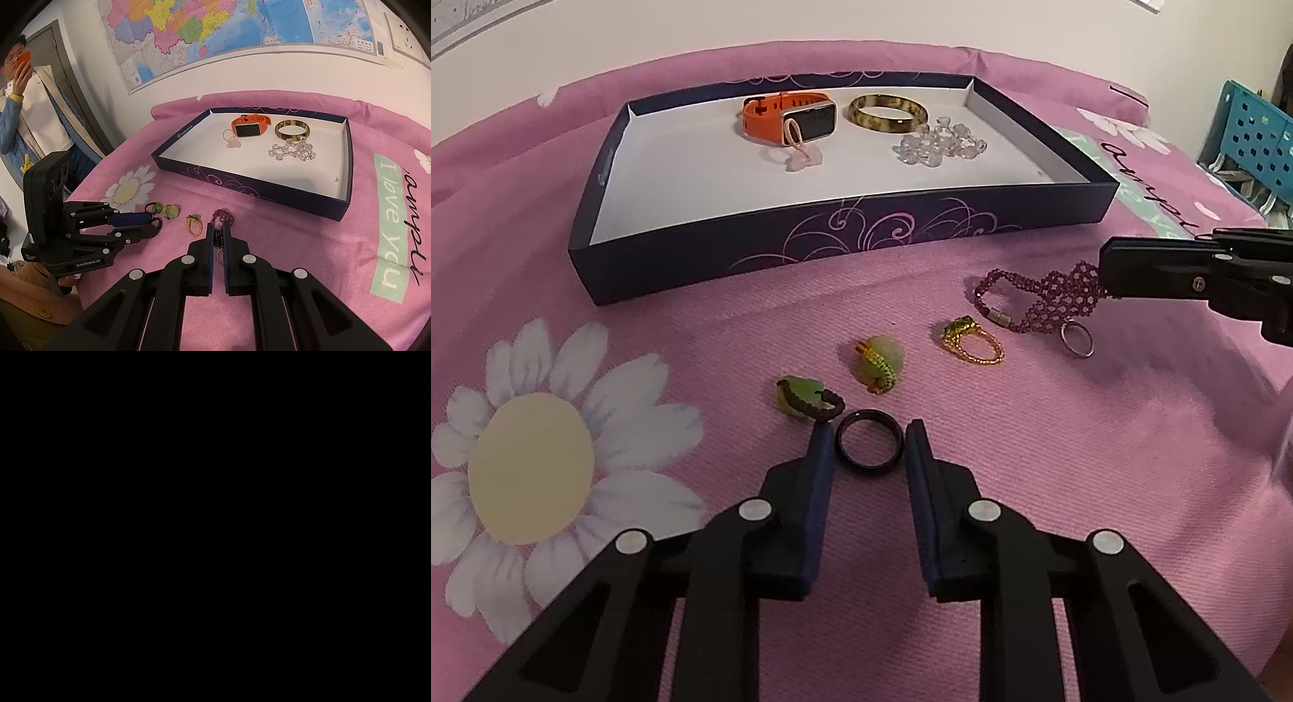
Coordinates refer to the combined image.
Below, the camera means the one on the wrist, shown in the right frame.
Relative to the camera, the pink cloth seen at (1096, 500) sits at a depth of 5 in.
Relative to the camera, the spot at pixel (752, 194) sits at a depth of 8 in.
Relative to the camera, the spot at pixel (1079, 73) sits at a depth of 16 in.
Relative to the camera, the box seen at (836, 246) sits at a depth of 7 in.
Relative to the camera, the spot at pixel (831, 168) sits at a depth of 9 in.
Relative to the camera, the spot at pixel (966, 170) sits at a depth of 10 in.
